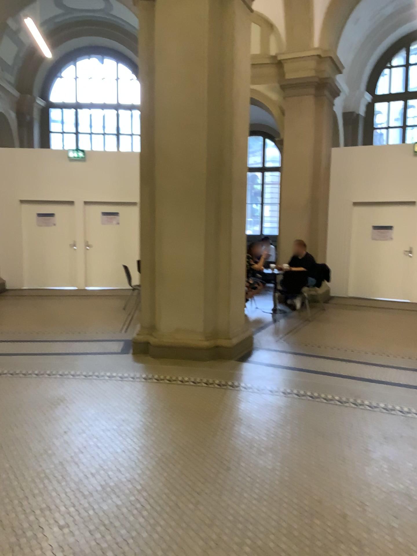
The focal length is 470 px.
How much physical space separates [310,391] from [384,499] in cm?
168

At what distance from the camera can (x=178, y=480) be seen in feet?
9.07

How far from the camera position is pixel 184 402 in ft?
13.0

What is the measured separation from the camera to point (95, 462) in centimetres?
294

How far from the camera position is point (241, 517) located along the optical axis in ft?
7.97

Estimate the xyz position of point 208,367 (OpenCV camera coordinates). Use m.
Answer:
(-0.01, 0.96, 4.93)

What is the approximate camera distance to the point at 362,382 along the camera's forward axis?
452 cm

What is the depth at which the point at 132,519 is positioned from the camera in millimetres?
2391

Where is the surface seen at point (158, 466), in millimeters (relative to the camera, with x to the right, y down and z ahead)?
(-317, 1188, 2902)

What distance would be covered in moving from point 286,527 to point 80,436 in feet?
5.31

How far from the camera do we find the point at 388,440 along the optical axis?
3305 mm

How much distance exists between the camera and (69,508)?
2475 millimetres

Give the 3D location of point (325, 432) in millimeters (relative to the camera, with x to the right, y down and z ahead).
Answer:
(857, 1147, 3426)

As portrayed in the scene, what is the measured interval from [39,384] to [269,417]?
2155mm

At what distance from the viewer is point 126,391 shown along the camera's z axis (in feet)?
13.7
